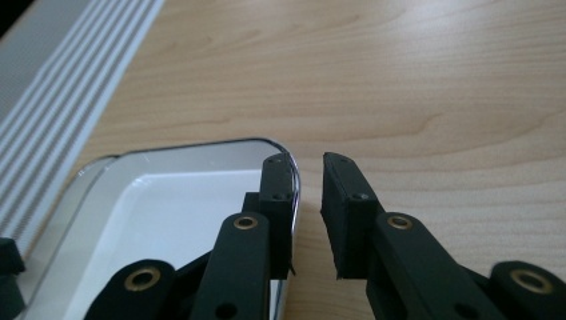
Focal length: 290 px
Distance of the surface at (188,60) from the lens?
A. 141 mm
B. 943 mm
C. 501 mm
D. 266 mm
D. 266 mm

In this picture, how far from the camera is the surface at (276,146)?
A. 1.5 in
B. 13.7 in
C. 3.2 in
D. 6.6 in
D. 6.6 in

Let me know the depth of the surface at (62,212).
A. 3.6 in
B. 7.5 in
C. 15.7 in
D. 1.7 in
B. 7.5 in

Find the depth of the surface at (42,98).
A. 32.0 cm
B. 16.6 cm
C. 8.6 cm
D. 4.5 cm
A. 32.0 cm

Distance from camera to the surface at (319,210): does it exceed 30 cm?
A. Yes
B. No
B. No

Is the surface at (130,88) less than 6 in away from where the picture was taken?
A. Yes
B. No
B. No

